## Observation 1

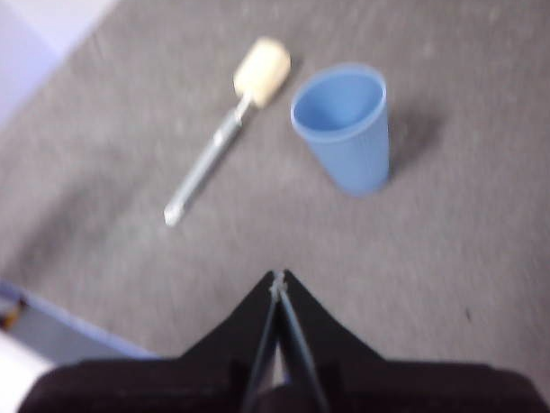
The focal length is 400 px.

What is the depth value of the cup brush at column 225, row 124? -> 51.8 cm
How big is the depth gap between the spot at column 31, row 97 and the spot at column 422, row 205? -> 44.6 cm
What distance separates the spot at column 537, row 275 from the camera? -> 31.1 cm
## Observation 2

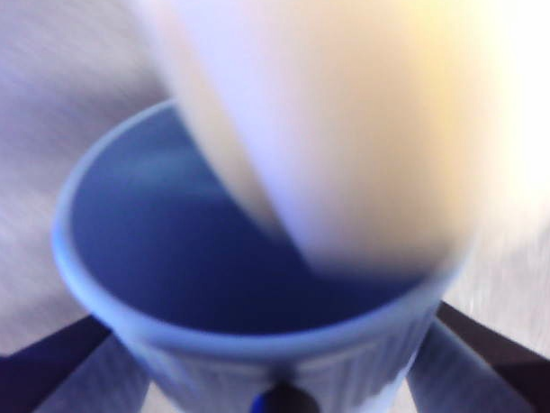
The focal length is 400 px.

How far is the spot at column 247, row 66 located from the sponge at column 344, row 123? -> 3.9 cm
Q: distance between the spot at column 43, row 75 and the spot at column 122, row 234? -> 6.2 cm
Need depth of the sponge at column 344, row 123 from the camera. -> 14.6 cm
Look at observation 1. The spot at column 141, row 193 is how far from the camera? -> 53.8 cm
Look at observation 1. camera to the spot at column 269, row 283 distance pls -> 11.9 cm
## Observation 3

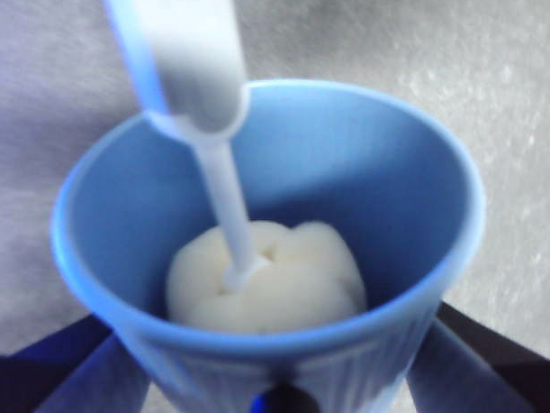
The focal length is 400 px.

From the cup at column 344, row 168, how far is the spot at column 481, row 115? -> 21.7 cm
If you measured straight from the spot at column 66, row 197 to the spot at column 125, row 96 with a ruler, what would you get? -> 7.6 cm
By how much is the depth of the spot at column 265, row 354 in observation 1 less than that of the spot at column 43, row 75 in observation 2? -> 2.3 cm
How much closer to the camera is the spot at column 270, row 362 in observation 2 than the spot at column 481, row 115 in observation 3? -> 21.5 cm
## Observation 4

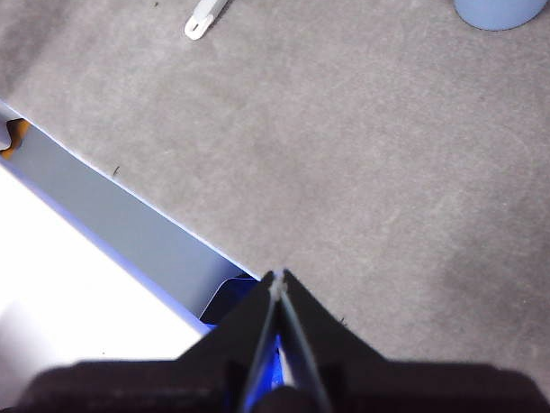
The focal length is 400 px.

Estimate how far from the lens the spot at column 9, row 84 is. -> 41.4 cm
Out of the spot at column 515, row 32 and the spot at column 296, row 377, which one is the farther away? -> The spot at column 515, row 32
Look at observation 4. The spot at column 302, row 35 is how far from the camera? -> 30.7 cm
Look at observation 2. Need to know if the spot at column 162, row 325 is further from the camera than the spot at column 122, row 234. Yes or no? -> No
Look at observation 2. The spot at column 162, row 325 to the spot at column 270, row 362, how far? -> 1.9 cm
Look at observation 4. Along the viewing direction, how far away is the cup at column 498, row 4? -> 23.4 cm
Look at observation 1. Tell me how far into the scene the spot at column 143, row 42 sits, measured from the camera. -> 76.4 cm
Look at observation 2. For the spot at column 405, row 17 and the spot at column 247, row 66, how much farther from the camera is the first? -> 3.3 cm
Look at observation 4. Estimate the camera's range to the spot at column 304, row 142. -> 28.6 cm
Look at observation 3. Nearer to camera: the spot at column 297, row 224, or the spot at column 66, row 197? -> The spot at column 66, row 197
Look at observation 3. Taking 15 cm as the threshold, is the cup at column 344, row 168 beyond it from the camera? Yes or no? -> No
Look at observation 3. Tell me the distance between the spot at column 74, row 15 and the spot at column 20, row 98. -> 3.0 cm
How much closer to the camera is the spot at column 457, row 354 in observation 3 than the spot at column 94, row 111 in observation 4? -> 29.2 cm
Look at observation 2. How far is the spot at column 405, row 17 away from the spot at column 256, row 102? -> 9.0 cm
